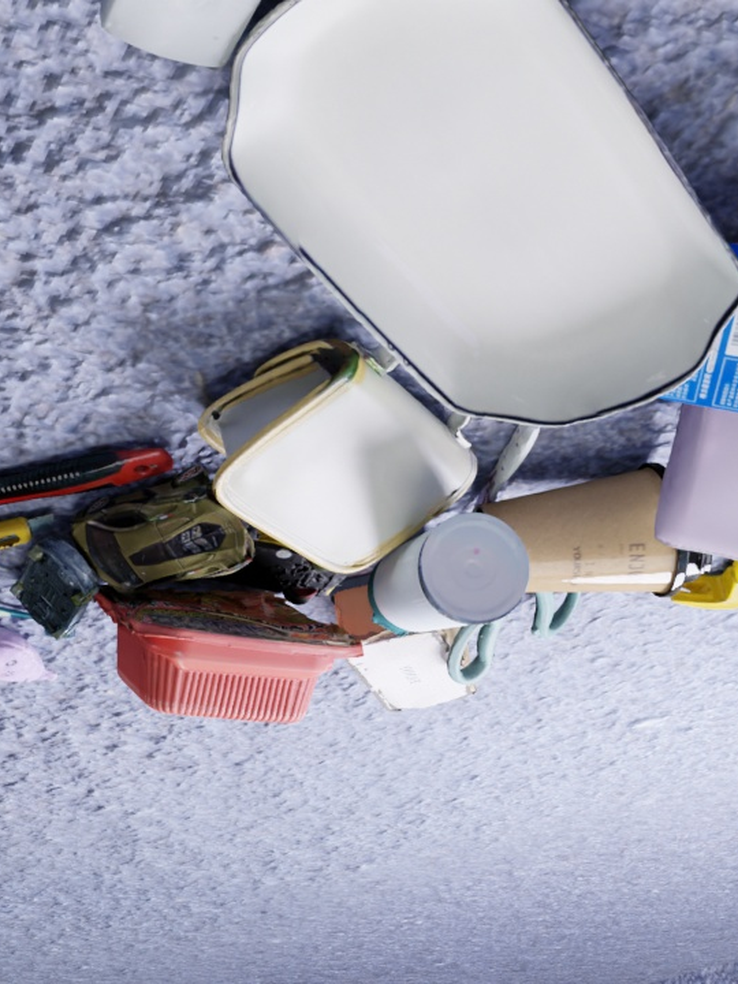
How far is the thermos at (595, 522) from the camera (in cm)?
84.9
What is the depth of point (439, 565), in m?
0.806
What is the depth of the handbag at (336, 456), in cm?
75.6
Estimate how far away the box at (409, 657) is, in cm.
103.0
